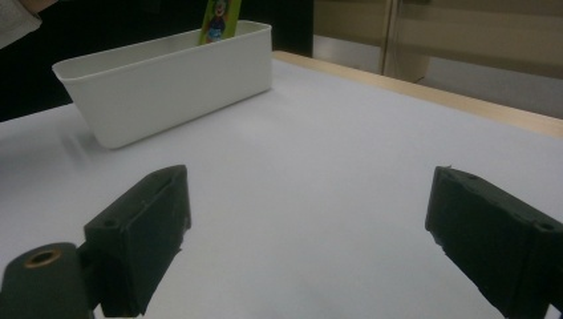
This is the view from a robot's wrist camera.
**Tell me the actual length of the white bin at <145, 85>.**
10.0 inches

**How far does the camera sit from the white bin at <145, 85>?**
13.3 inches

